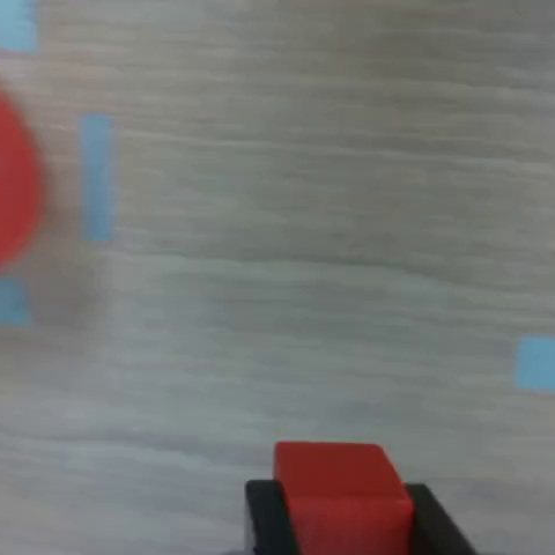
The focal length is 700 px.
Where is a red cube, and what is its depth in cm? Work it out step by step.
Location: (350, 508)
Edge pixels: (286, 498), (408, 498)
Span in the image = 408 − 286 = 122 px
Real span ≈ 2.4 cm
Distance from the camera = focal length × real span ÷ span in the image = 700 × 2.4 ÷ 122 = 13.8 cm
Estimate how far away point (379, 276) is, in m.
0.236
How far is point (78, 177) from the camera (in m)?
0.243
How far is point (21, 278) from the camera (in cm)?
26.0
